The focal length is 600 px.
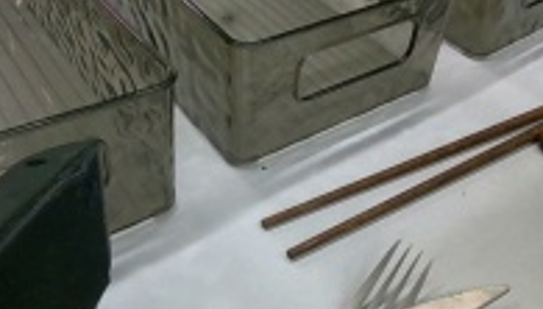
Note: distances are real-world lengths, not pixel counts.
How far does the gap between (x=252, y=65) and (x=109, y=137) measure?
72mm

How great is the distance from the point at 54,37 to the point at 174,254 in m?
0.183

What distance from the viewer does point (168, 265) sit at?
270mm

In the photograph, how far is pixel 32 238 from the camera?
7.4 centimetres

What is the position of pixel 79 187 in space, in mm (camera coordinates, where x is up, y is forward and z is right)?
(-5, 86, -27)

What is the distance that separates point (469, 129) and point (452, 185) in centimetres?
5.1

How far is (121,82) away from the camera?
303 millimetres

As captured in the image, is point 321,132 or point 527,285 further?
point 321,132

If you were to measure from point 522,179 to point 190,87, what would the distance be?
187 mm

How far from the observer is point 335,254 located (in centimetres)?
27.9

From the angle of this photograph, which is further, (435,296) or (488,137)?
(488,137)

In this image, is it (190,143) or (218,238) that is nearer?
(218,238)

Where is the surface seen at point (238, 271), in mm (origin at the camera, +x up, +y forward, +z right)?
(-51, 270, -14)

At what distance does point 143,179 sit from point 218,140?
0.198 ft

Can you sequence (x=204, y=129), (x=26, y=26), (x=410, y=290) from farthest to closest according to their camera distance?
(x=26, y=26), (x=204, y=129), (x=410, y=290)

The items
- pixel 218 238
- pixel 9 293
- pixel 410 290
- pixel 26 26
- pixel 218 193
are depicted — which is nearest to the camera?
pixel 9 293

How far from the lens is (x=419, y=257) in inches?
10.39

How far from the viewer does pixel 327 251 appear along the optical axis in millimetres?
281

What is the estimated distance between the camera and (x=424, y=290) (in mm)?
268

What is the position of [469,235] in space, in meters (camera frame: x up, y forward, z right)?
(-0.039, 0.292, 0.097)

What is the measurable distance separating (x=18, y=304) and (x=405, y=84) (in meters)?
0.315

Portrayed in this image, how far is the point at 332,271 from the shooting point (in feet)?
0.894

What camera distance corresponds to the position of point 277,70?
11.19 inches
